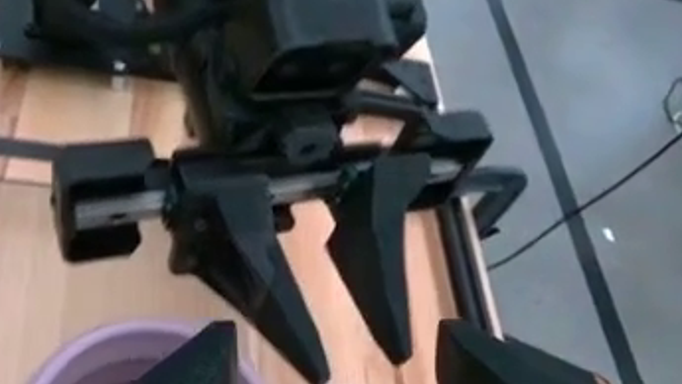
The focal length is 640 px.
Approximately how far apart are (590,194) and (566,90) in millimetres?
500

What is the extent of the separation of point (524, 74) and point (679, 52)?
0.941 m

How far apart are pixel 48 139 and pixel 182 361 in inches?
19.58

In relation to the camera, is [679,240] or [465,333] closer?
[465,333]

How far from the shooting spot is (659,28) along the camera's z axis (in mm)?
3002

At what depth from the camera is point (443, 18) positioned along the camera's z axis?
2476 millimetres

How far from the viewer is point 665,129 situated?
2.533 meters

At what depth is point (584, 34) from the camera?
2761mm

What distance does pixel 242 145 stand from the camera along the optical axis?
0.816 ft

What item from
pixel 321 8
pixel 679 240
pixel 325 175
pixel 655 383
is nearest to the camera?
pixel 321 8

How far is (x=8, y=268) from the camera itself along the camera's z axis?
300mm

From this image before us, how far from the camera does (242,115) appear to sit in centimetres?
24.6

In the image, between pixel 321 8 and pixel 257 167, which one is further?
pixel 257 167

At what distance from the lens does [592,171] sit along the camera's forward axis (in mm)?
2227

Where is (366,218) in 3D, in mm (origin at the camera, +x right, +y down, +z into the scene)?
(10, 11, 258)

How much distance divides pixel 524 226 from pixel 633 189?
519mm

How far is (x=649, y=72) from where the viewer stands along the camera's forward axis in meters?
2.748

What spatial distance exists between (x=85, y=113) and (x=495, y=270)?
4.678 ft

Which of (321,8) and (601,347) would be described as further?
(601,347)

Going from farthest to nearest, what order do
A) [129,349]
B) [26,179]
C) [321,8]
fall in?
1. [26,179]
2. [321,8]
3. [129,349]

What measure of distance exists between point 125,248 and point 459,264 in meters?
0.395

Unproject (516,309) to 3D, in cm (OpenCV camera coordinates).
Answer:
(46.0, 31.3, 173.2)

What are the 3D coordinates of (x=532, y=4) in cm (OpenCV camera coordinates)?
(77.2, -75.5, 275.7)
